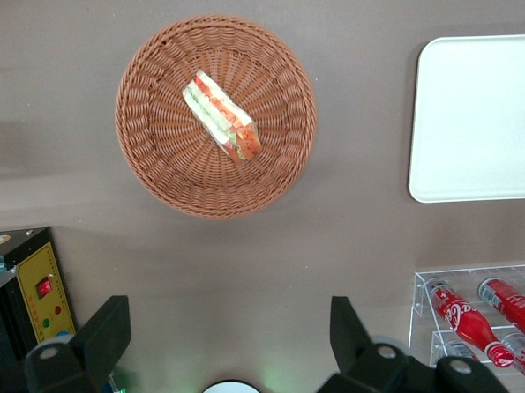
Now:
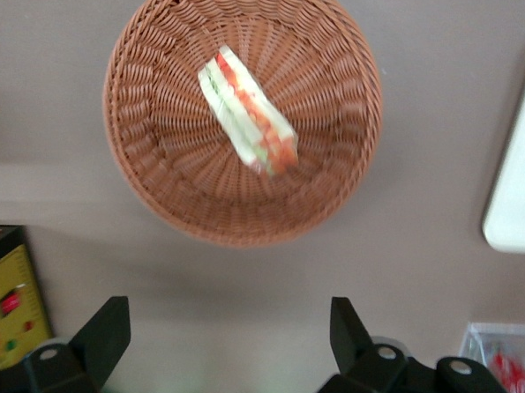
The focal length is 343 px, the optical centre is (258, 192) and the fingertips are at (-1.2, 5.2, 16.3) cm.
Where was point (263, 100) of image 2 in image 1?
[230, 102]
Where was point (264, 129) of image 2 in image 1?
[232, 120]
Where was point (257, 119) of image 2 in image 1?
[226, 114]
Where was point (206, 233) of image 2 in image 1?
[199, 209]
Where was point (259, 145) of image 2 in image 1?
[229, 131]
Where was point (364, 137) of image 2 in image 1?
[306, 125]
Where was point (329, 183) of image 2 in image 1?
[286, 163]
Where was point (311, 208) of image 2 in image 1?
[276, 182]
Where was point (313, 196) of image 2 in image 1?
[276, 174]
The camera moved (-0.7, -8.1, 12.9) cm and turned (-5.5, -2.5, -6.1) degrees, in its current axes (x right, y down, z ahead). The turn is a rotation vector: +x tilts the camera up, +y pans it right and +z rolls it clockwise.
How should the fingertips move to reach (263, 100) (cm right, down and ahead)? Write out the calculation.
Match in image 1: (230, 102)
Lens distortion: small
Without the rotation = (230, 102) rotated by (5.5, 2.5, 6.1) degrees = (256, 64)
Shift in y = 64 − 100 = -36 px
Pixels from centre = 64 − 192 = -128 px
Depth = (focal length × move down − pixels from centre × move ahead) ÷ shift = (343 × (-8.1) − (-128) × 12.9) ÷ (-36) = (-2778.3 − (-1651.2)) ÷ (-36) = -1127.1 ÷ (-36) = 31.3 cm
Right of the camera = (x − centre x) × depth ÷ focal length = (263 − 258) × 31.3 ÷ 343 = 0.5 cm
Down from the camera = (y − centre y) × depth ÷ focal length = (100 − 192) × 31.3 ÷ 343 = -8.4 cm
From the fingertips = (right, down, depth) − fingertips = (0.5, -8.4, 31.3) − (-1.2, 5.2, 16.3) = (1.7, -13.6, 15.0) cm
Between the fingers? no
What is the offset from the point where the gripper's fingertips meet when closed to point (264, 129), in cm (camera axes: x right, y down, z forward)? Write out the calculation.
Match in image 1: (232, 120)
Lens distortion: small
Without the rotation = (232, 120) rotated by (5.5, 2.5, 6.1) degrees = (256, 83)
Shift in y = 83 − 129 = -46 px
Pixels from centre = 83 − 192 = -109 px
Depth = (focal length × move down − pixels from centre × move ahead) ÷ shift = (343 × (-8.1) − (-109) × 12.9) ÷ (-46) = (-2778.3 − (-1406.1)) ÷ (-46) = -1372.2 ÷ (-46) = 29.8 cm
Right of the camera = (x − centre x) × depth ÷ focal length = (264 − 258) × 29.8 ÷ 343 = 0.5 cm
Down from the camera = (y − centre y) × depth ÷ focal length = (129 − 192) × 29.8 ÷ 343 = -5.5 cm
From the fingertips = (right, down, depth) − fingertips = (0.5, -5.5, 29.8) − (-1.2, 5.2, 16.3) = (1.7, -10.7, 13.5) cm
Between the fingers? no
